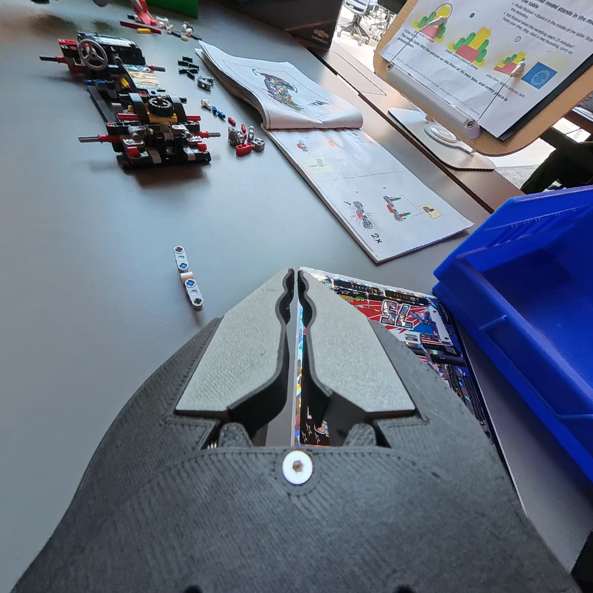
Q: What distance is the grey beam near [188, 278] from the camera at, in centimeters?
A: Around 18.1 cm.
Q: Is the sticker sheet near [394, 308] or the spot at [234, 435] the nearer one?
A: The spot at [234, 435].
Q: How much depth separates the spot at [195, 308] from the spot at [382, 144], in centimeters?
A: Around 25.9 cm.
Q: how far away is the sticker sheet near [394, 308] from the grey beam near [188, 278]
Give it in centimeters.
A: Around 17.7 cm.
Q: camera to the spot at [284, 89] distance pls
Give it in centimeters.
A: Around 42.8 cm.
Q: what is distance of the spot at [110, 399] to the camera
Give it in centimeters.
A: Around 13.9 cm.
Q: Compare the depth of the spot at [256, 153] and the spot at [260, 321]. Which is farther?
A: The spot at [256, 153].
